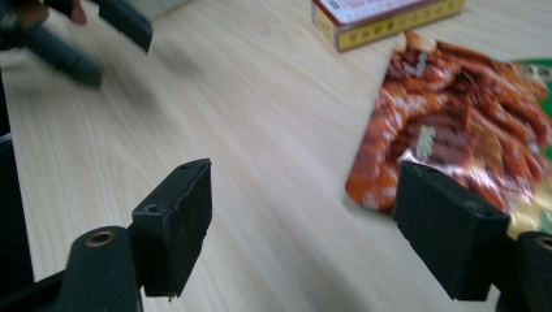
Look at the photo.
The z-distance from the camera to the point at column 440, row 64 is 20.6 centimeters.
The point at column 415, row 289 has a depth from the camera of 13.6 centimeters.
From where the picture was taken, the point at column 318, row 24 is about 26.3 centimeters away.
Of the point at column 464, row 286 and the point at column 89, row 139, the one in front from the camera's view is the point at column 464, row 286.
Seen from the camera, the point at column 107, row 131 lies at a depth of 22.6 centimeters.
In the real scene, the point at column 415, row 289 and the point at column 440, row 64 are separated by 15.9 centimeters, point to point.
